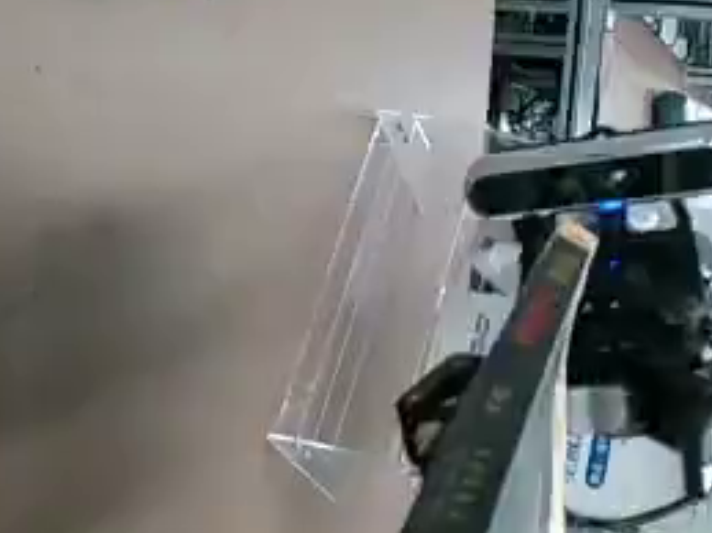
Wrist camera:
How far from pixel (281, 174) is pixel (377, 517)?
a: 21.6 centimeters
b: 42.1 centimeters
b
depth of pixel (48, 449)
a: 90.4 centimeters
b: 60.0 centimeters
b
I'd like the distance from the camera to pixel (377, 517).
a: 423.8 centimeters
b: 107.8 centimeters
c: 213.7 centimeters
b
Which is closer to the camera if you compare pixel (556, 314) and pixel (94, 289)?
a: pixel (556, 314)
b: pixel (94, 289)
a
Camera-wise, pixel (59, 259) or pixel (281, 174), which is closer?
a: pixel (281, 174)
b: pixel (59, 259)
b
